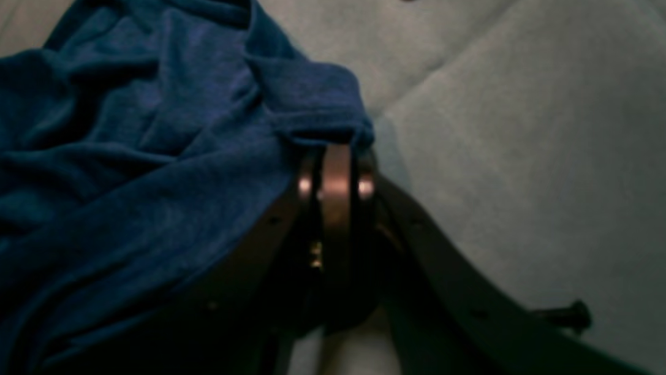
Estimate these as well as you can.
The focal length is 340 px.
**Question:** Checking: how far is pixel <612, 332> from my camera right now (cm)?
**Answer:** 10.3 cm

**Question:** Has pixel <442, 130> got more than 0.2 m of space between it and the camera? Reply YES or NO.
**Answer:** NO

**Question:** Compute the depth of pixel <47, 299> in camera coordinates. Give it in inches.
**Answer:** 5.6 in

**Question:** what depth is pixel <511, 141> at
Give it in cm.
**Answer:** 11.7 cm

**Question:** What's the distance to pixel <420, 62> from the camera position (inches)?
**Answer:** 5.1 in

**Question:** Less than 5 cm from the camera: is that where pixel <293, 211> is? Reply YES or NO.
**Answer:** NO

